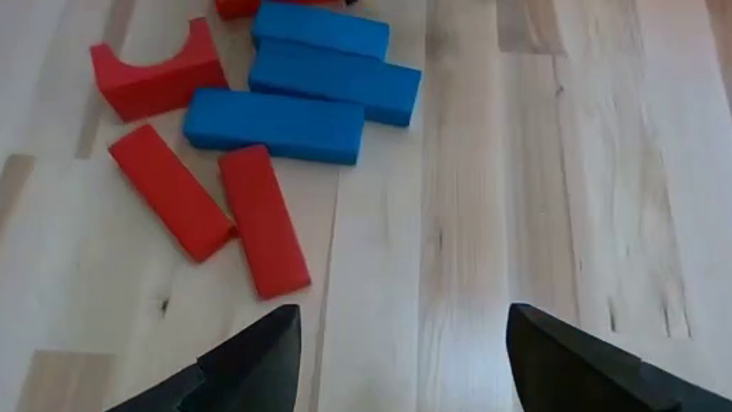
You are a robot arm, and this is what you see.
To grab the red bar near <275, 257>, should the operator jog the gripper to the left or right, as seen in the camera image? left
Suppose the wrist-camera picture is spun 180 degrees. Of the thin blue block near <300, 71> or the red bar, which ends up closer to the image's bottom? the thin blue block
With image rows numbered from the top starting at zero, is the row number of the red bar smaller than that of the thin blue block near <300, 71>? no
